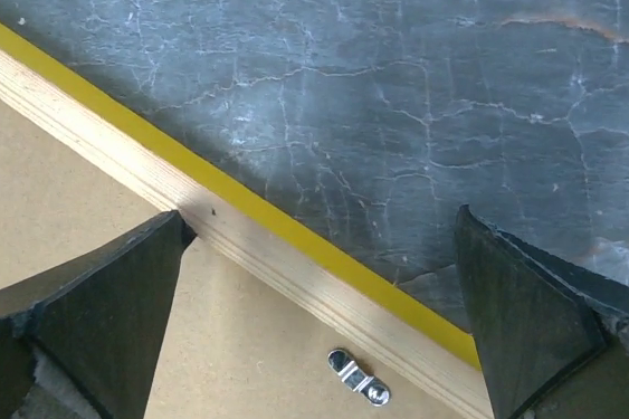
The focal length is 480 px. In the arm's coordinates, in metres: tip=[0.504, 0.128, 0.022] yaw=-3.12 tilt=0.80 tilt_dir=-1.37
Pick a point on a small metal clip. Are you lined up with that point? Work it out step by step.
Small metal clip: at (359, 382)
Spot straight below the gripper: (324, 213)
Error right in the picture ≈ 0.013 m
Error up in the picture ≈ -0.053 m
Picture right, in the arm's axes = (cos(yaw), sin(yaw)) = (cos(-3.12), sin(-3.12)) = (-1.000, -0.022)
Picture up, in the arm's axes = (-sin(yaw), cos(yaw)) = (0.022, -1.000)
Move = error right × picture right + error up × picture up = 0.013 × (-1.000, -0.022) + (-0.053) × (0.022, -1.000) = (-0.014, 0.053) m
New position = tip + move = (0.504, 0.128) + (-0.014, 0.053) = (0.490, 0.181) m
Length of the move = √((-0.014)² + 0.053²) = 0.055 m
Lined up (within 0.02 m)? 0.055 ≥ 0.02, so no
